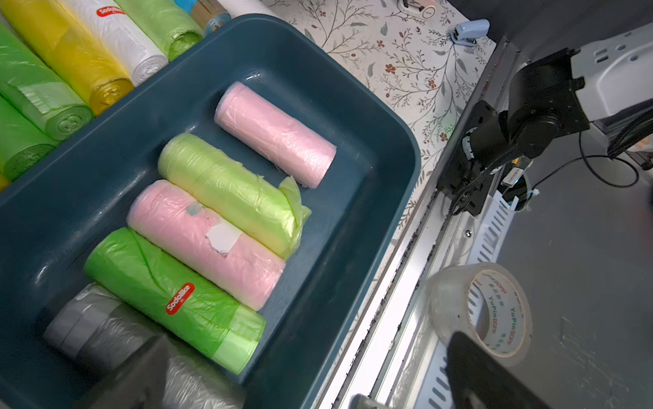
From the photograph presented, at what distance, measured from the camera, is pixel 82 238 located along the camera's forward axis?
9.14 inches

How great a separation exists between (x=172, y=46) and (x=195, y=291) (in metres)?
0.239

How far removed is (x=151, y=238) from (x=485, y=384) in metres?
0.227

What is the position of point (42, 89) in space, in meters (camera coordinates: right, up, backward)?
(-0.244, 0.092, -0.217)

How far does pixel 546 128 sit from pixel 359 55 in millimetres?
256

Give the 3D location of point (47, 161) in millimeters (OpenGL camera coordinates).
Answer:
(-197, 28, -182)

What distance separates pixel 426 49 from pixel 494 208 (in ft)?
0.891

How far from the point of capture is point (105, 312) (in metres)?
0.198

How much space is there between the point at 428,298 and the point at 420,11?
1.538 feet

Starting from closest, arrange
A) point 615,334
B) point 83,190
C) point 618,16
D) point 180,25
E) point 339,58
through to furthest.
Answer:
point 83,190, point 180,25, point 339,58, point 615,334, point 618,16

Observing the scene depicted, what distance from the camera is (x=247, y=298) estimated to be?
0.755 feet

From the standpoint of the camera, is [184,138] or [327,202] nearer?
[184,138]

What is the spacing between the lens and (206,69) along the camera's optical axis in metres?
0.273

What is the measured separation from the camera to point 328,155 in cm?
30.2

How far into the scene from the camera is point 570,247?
1.538 feet

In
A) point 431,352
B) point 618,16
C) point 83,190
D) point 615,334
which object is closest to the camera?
point 83,190

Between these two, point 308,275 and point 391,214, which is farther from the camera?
point 308,275

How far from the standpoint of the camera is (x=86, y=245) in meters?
0.233

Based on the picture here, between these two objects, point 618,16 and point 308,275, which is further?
point 618,16

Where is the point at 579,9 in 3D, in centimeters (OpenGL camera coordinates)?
(44.2, 32.2, -51.2)

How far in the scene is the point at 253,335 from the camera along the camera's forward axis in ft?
0.760

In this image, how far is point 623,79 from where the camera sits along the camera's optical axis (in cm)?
28.0

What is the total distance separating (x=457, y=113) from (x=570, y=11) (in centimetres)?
29.2
